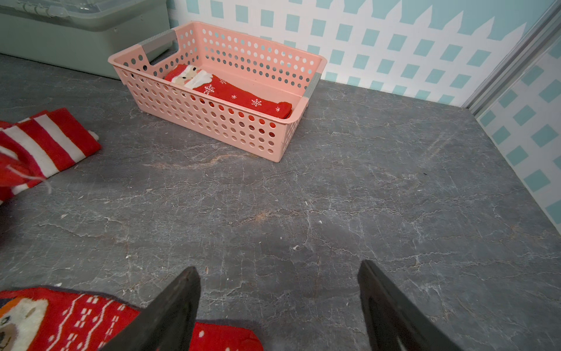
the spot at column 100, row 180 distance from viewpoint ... 263 mm
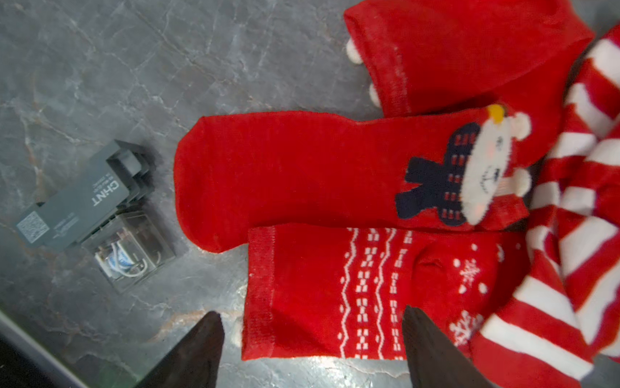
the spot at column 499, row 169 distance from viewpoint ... 137 mm
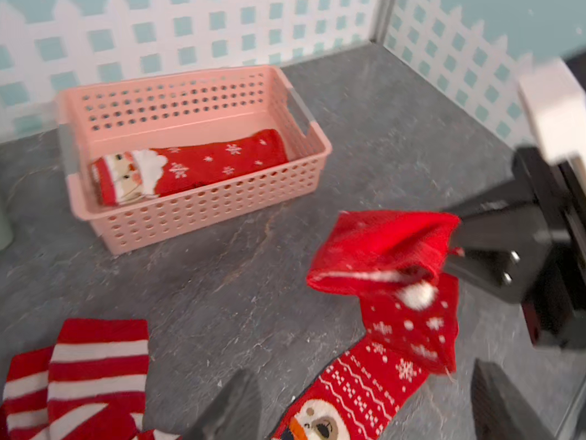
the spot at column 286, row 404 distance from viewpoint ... 406 mm
